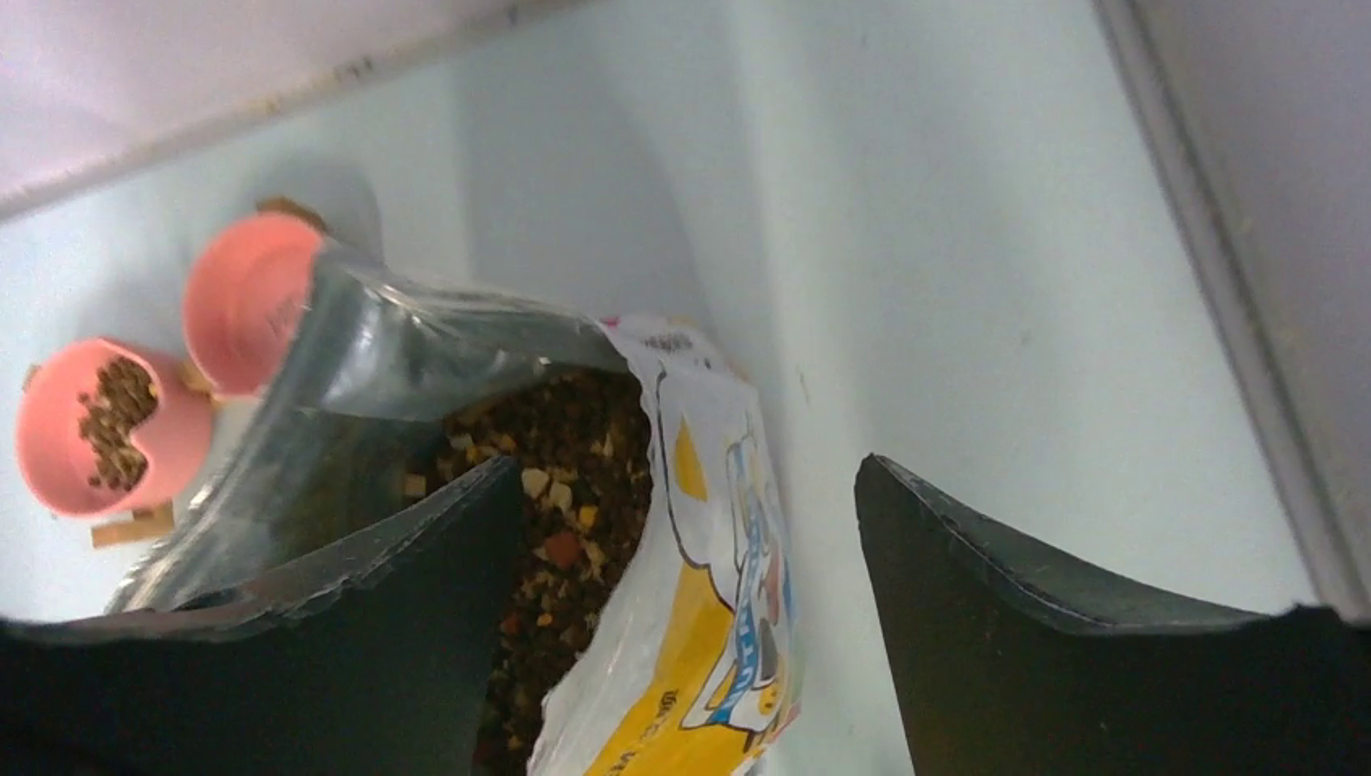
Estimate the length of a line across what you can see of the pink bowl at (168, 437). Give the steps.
True size ≈ 13.5 cm
Opposite edges: (16, 427), (212, 427)
Size in the image = 212 − 16 = 196 px
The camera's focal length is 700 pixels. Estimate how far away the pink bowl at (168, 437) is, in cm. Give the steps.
Depth = focal length × true size ÷ size in the image = 700 × 13.5 ÷ 196 = 48.2 cm
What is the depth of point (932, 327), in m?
0.45
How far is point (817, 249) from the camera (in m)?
0.46
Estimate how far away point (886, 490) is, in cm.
12.8
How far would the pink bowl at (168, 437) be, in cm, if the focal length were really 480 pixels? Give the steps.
Depth = focal length × true size ÷ size in the image = 480 × 13.5 ÷ 196 = 33.1 cm
